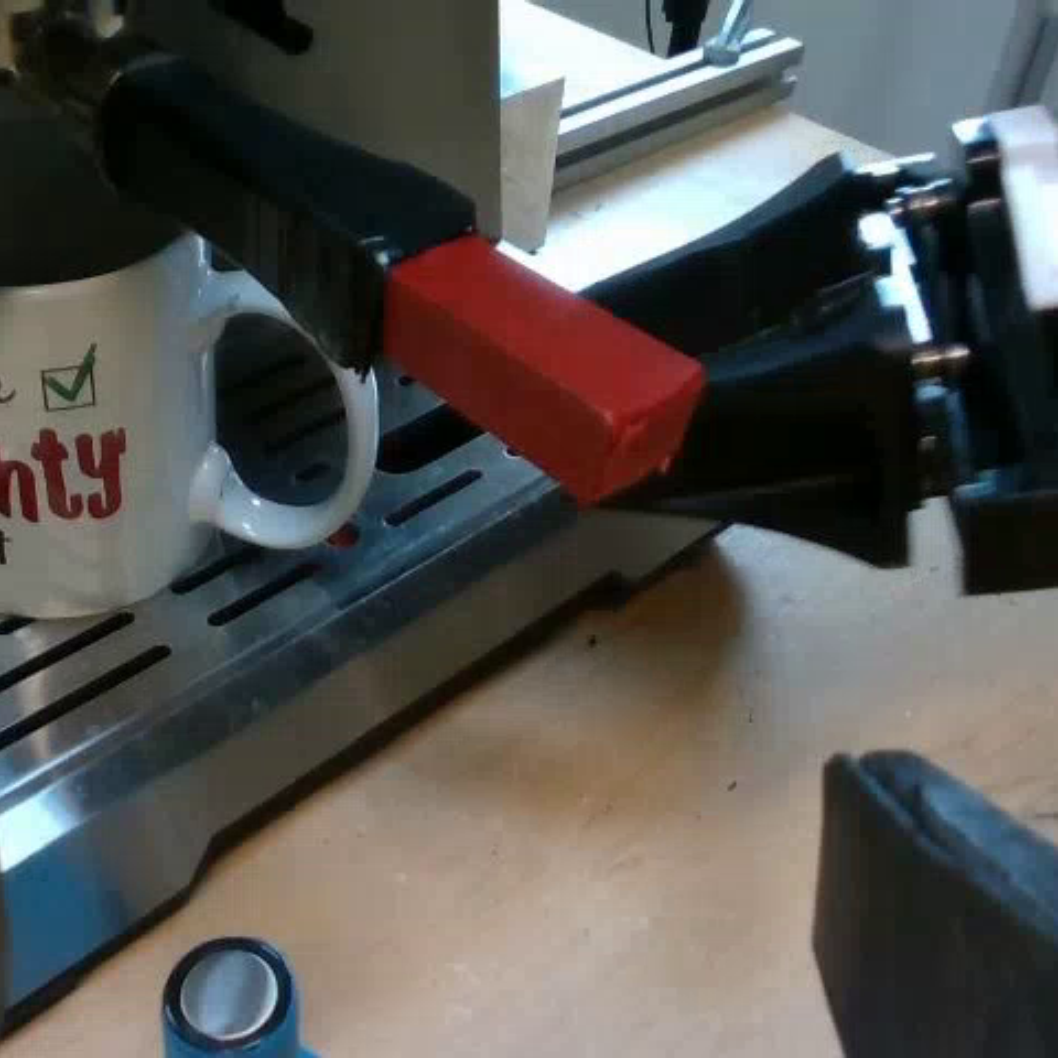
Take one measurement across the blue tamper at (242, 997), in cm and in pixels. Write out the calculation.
Physical size ≈ 2.5 cm
Endpoints: (162, 997), (298, 997)
Size in the image = 298 - 162 = 136 px
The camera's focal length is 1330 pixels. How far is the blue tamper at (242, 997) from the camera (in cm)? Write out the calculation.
Depth = focal length * physical size / size in the image = 1330 * 2.5 / 136 = 24.4 cm
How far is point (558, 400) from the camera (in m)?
0.179
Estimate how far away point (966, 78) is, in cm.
132.9
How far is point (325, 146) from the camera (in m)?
0.217
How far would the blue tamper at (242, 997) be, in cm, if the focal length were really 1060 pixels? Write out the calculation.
Depth = focal length * physical size / size in the image = 1060 * 2.5 / 136 = 19.5 cm
